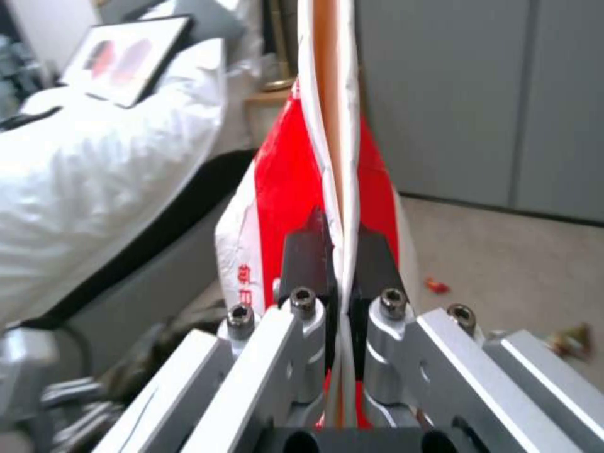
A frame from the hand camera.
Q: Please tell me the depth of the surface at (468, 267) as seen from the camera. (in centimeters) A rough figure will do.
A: The surface at (468, 267) sits about 104 centimeters away.
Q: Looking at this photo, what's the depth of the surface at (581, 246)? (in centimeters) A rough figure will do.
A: It's roughly 100 centimeters from the lens.
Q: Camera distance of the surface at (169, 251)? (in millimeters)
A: Its depth is about 1109 millimeters.
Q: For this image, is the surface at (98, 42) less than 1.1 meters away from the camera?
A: No.
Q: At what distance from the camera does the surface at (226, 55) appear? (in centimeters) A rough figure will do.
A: The depth is 126 centimeters.
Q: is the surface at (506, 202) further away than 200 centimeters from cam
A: No.
